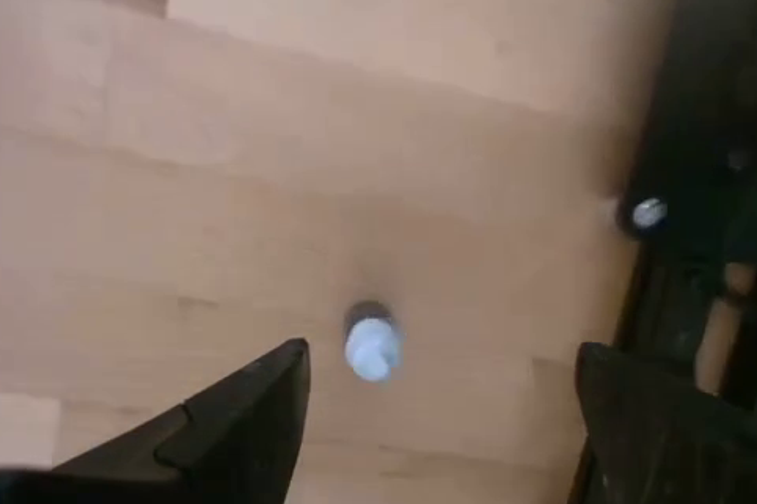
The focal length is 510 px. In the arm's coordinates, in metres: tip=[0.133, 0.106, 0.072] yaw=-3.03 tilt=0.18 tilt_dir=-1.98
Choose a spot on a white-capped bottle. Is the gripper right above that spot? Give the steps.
White-capped bottle: pixel (369, 343)
Where the gripper would land: (406, 268)
Error right in the picture ≈ -0.016 m
Error up in the picture ≈ -0.017 m
Picture right, in the arm's axes = (cos(yaw), sin(yaw)) = (cos(-3.03), sin(-3.03)) = (-0.994, -0.111)
Picture up, in the arm's axes = (-sin(yaw), cos(yaw)) = (0.111, -0.994)
Move = error right × picture right + error up × picture up = -0.016 × (-0.994, -0.111) + (-0.017) × (0.111, -0.994) = (0.014, 0.019) m
Goal = tip + move = (0.133, 0.106) + (0.014, 0.019) = (0.147, 0.125) m
Distance to move = √(0.014² + 0.019²) = 0.024 m
Lined up (within 0.02 m)? 0.024 ≥ 0.02, so no
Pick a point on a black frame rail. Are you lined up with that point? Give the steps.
Black frame rail: pixel (687, 289)
Where the gripper would land: (406, 268)
Error right in the picture ≈ 0.106 m
Error up in the picture ≈ -0.006 m
Picture right, in the arm's axes = (cos(yaw), sin(yaw)) = (cos(-3.03), sin(-3.03)) = (-0.994, -0.111)
Picture up, in the arm's axes = (-sin(yaw), cos(yaw)) = (0.111, -0.994)
Move = error right × picture right + error up × picture up = 0.106 × (-0.994, -0.111) + (-0.006) × (0.111, -0.994) = (-0.106, -0.006) m
Goal = tip + move = (0.133, 0.106) + (-0.106, -0.006) = (0.027, 0.100) m
Distance to move = √((-0.106)² + (-0.006)²) = 0.106 m
Lined up (within 0.02 m)? 0.106 ≥ 0.02, so no
